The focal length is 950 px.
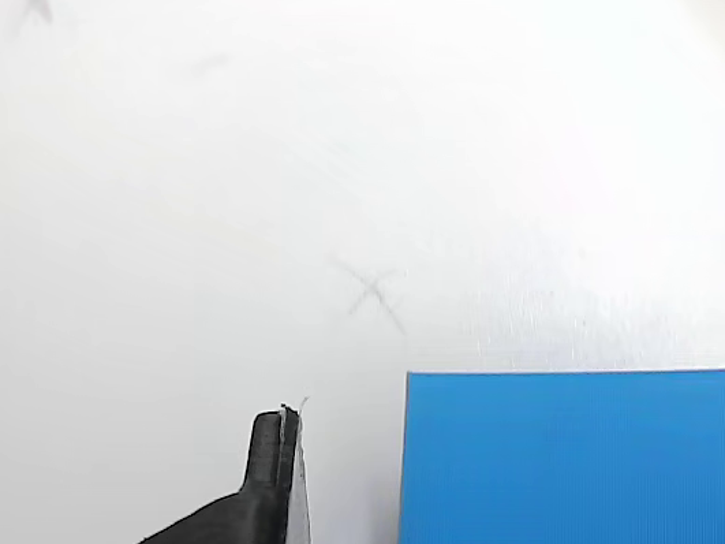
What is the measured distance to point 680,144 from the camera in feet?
0.541

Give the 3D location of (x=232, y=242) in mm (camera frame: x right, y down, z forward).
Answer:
(-23, -5, 167)

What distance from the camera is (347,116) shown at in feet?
0.577

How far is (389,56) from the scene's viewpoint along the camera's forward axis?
7.14 inches

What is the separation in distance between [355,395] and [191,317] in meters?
0.033

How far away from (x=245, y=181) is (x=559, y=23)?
7.0cm

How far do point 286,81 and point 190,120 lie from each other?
0.020 metres

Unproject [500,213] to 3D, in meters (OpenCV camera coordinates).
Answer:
(0.024, -0.010, 0.162)

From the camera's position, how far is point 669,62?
174mm

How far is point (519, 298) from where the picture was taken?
0.155m

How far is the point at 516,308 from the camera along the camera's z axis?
15.4 centimetres

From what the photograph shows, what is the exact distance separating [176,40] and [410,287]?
7.8 cm

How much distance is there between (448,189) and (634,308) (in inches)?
1.54

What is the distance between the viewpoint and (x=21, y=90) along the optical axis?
0.193 m

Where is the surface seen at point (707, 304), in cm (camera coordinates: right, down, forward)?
(5.8, 0.5, 15.0)

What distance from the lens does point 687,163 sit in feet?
0.534

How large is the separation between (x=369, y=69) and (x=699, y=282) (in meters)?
0.075

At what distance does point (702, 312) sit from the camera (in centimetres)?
14.9
